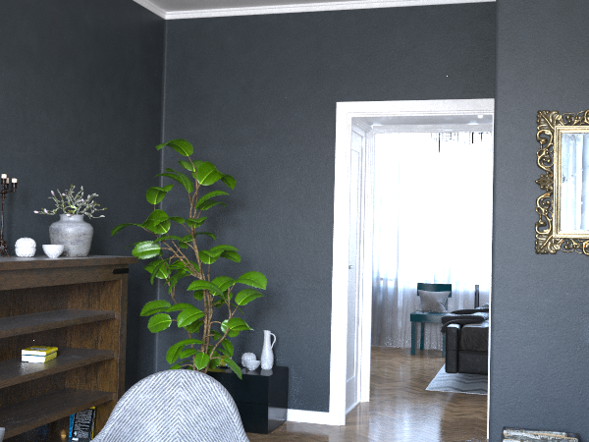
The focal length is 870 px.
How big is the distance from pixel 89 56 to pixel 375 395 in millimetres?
3709

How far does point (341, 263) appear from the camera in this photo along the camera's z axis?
6.16 metres

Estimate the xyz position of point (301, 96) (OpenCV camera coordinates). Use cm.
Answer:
(5, -90, 630)

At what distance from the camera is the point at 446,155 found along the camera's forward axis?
10542 millimetres

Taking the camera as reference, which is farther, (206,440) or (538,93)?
(538,93)

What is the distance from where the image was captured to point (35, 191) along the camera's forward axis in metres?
4.92

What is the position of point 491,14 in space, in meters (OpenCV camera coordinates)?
(1.34, -1.41, 5.96)

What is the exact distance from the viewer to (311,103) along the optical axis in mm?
6282

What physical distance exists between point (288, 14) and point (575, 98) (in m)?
2.41

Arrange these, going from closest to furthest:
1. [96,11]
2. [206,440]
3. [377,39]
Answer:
[206,440], [96,11], [377,39]

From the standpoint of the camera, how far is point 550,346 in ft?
15.5

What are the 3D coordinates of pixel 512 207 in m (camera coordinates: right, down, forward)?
(1.19, -0.07, 4.79)

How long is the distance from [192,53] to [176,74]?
0.66 feet

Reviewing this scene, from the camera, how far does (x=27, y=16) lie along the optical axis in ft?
15.7

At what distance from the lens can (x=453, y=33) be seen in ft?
19.8

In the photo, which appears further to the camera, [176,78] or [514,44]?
[176,78]

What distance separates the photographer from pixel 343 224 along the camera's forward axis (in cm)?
617

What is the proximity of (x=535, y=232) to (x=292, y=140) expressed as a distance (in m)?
2.14

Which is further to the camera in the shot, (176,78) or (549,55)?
(176,78)

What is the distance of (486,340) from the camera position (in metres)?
7.71

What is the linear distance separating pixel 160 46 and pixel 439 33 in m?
2.07

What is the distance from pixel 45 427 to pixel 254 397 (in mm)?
1416

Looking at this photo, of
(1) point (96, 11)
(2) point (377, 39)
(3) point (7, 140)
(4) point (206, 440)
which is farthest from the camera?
(2) point (377, 39)
